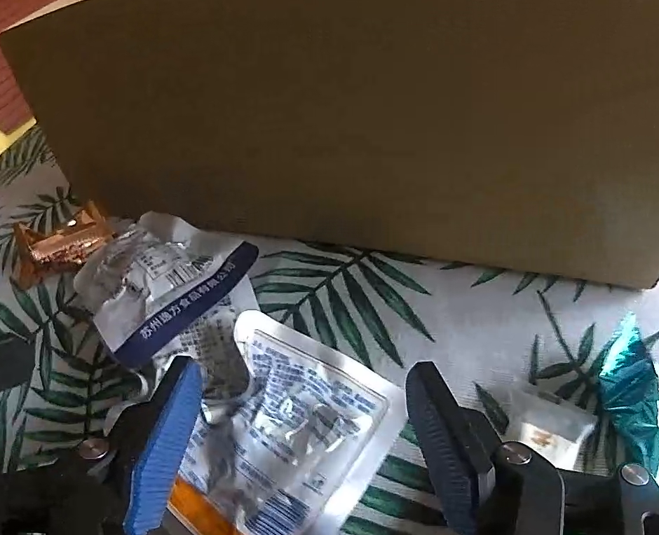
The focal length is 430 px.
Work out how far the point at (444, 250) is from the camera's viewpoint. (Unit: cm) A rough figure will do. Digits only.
17
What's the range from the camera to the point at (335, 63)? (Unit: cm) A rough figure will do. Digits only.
12
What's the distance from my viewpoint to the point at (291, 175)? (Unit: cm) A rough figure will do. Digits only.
16
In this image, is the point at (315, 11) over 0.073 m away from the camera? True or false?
True.
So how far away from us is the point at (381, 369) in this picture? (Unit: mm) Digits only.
148
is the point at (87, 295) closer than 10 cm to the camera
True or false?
False.
